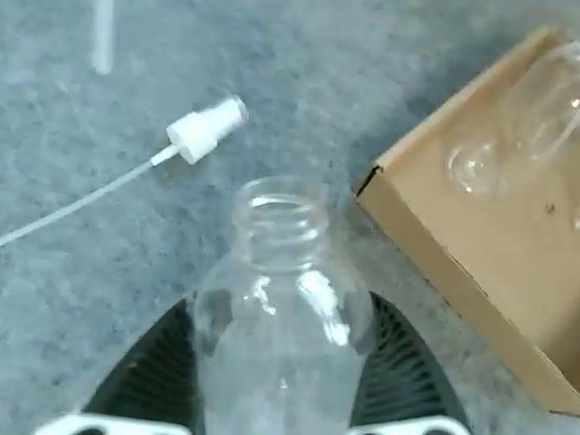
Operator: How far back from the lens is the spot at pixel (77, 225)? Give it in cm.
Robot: About 21.6 cm.
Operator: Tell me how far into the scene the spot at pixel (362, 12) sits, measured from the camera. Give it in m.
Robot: About 0.282 m.
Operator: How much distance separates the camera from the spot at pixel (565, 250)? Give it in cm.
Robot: About 24.3 cm.
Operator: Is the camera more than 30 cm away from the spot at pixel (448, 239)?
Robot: No.
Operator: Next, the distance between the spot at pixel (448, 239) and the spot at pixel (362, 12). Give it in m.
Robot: About 0.161 m.
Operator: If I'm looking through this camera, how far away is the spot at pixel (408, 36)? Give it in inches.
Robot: About 11.0 in.
